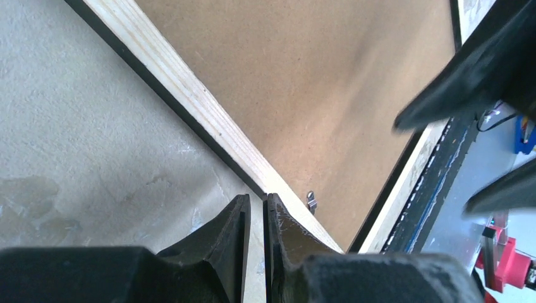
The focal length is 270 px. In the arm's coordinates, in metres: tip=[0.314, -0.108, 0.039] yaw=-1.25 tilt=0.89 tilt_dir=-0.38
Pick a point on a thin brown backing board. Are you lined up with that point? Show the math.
Thin brown backing board: at (311, 67)
Going straight down, the gripper lands at: (228, 186)
Offset right in the picture ~ 0.064 m
Offset up in the picture ~ 0.076 m
Picture right, in the arm's axes = (cos(yaw), sin(yaw)) = (cos(-1.25), sin(-1.25)) = (0.315, -0.949)
Picture up, in the arm's axes = (-sin(yaw), cos(yaw)) = (0.949, 0.315)
Move = offset right * picture right + offset up * picture up = 0.064 * (0.315, -0.949) + 0.076 * (0.949, 0.315) = (0.092, -0.037) m
New position = tip + move = (0.314, -0.108) + (0.092, -0.037) = (0.406, -0.145) m
Length of the move = sqrt(0.092**2 + (-0.037)**2) = 0.099 m
Lined up (within 0.02 m)? 0.099 >= 0.02, so no
